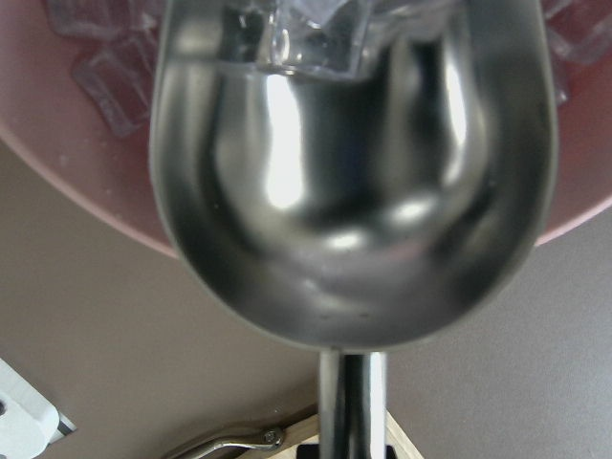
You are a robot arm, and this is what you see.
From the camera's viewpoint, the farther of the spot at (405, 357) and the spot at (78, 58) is the spot at (405, 357).
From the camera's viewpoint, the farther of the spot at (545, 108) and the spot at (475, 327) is the spot at (475, 327).
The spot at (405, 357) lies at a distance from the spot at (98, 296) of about 0.172 m.
